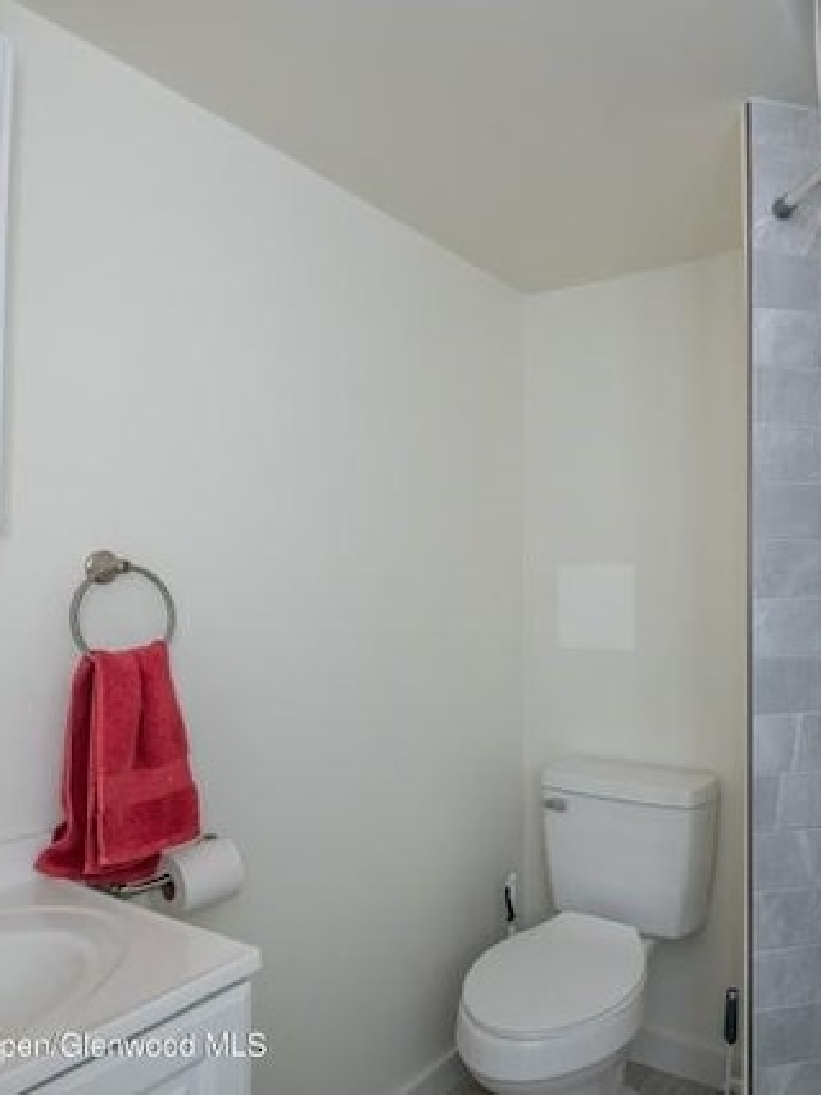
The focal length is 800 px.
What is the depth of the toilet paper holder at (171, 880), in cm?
124.6
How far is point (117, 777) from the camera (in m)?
1.210
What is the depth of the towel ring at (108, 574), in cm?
130.5
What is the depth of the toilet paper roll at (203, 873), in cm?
128.7
